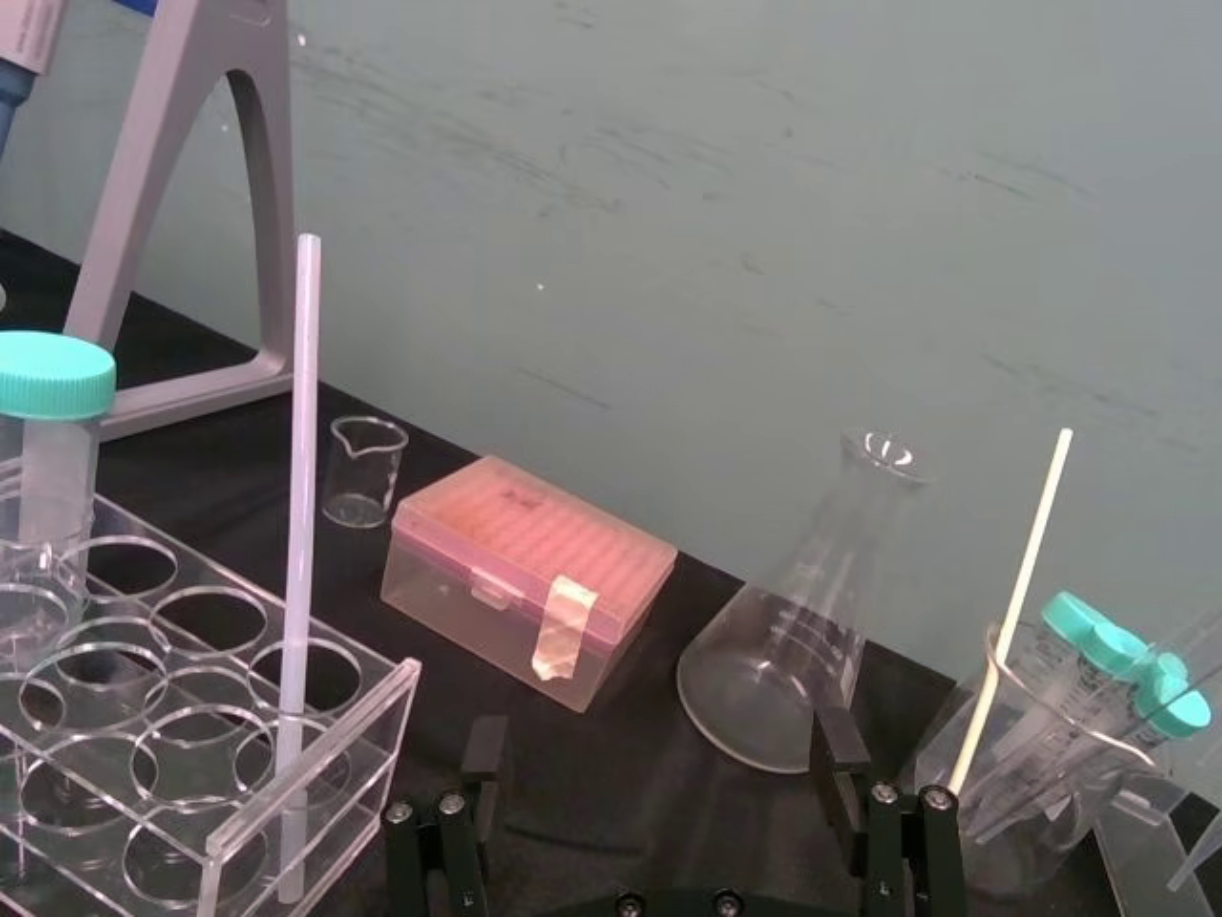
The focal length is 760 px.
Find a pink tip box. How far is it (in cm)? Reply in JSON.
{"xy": [520, 572], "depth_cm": 32.6}
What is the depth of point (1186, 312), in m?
0.580
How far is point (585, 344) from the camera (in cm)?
75.4
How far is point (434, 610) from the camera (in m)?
0.347
